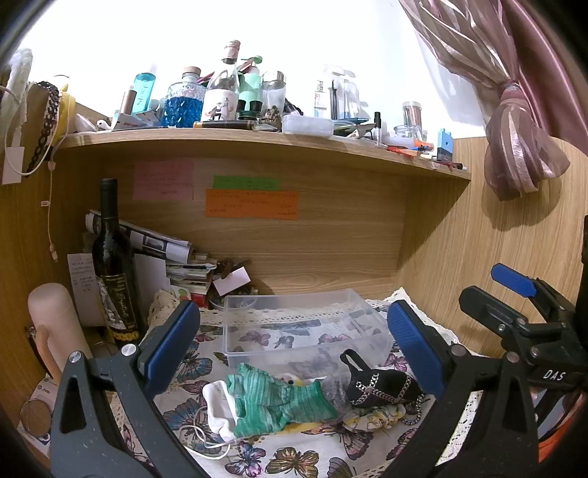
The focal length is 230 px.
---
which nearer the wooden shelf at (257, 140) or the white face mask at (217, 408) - the white face mask
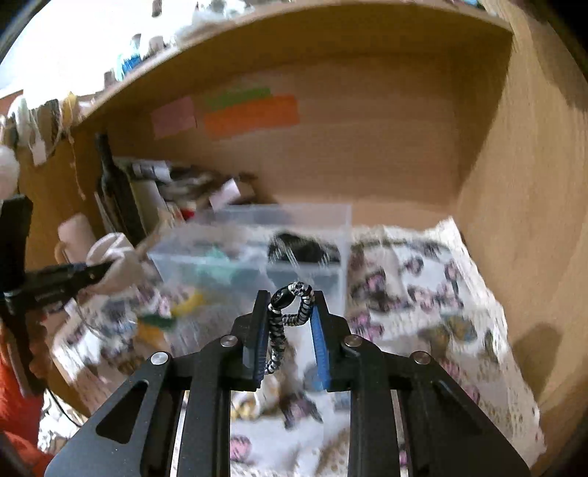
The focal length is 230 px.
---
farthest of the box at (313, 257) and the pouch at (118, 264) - the box
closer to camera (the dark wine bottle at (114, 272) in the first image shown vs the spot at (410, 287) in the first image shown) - the dark wine bottle at (114, 272) in the first image shown
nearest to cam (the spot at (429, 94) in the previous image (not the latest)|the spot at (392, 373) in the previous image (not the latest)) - the spot at (392, 373) in the previous image (not the latest)
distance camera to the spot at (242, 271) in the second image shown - 9.0 inches
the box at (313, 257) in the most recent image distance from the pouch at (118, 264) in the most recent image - 9.1 inches
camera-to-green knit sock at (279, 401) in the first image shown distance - 7.5 inches
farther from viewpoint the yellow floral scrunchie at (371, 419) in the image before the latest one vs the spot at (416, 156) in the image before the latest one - the spot at (416, 156) in the image before the latest one
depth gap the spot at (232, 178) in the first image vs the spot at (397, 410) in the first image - 10.4 inches
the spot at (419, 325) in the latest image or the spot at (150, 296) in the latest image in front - the spot at (419, 325) in the latest image
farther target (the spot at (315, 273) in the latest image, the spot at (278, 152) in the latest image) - the spot at (278, 152) in the latest image
